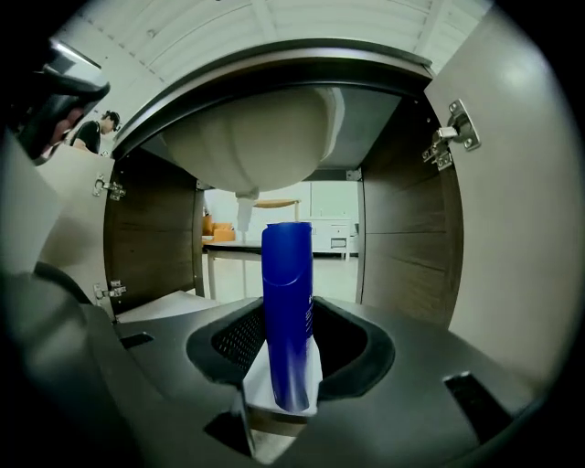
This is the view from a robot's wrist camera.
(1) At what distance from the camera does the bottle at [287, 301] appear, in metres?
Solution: approx. 0.094m
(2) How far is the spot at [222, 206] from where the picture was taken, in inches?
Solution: approx. 129.7in
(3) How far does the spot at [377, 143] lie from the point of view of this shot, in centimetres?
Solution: approx. 30.0cm
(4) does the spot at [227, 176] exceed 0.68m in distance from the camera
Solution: no
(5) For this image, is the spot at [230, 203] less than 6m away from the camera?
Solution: yes
